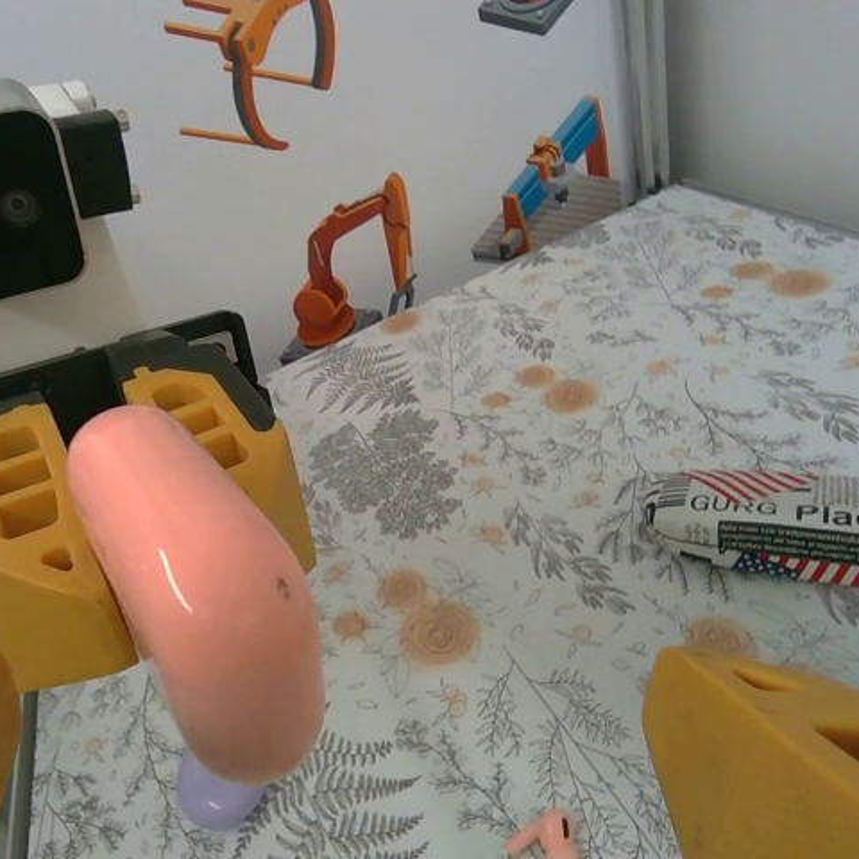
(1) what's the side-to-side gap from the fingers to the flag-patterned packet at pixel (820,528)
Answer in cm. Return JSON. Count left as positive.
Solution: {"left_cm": -23.7}
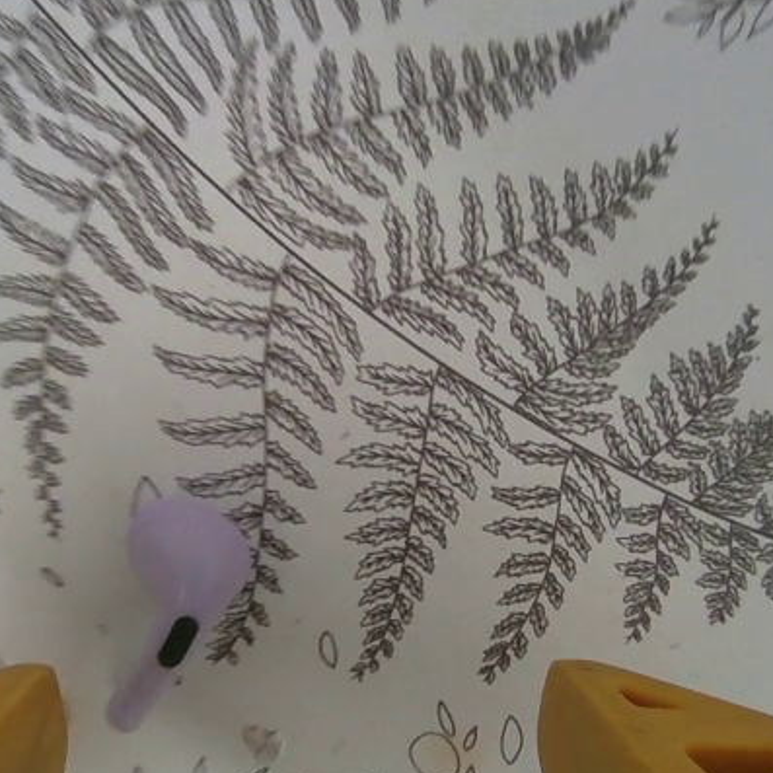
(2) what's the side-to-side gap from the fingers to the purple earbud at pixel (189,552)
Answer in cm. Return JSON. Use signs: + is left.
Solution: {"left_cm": 1.5}
